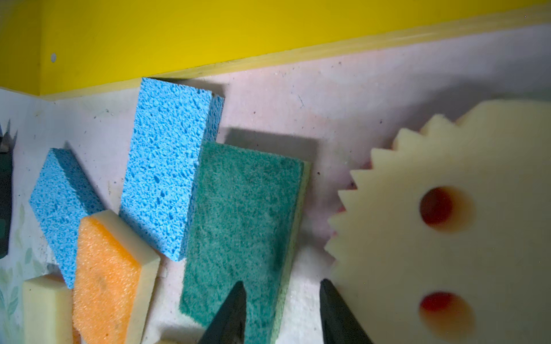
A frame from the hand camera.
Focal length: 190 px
[request] The round smiley sponge located at [447, 238]: which way does the dark green sponge located at [238, 214] have to move to get there, right or left?
[reply] right
[request] is the dark green sponge located at [238, 214] farther from the camera than the round smiley sponge located at [447, 238] or closer? one word please
[reply] farther
